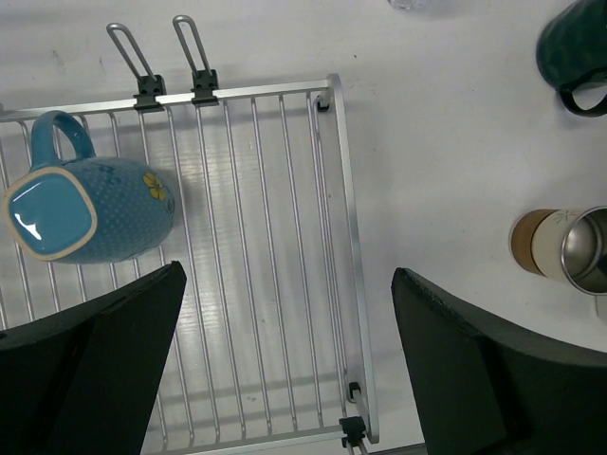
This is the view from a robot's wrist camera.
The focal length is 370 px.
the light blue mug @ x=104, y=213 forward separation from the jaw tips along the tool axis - 64 millimetres
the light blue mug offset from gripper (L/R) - left by 112 millimetres
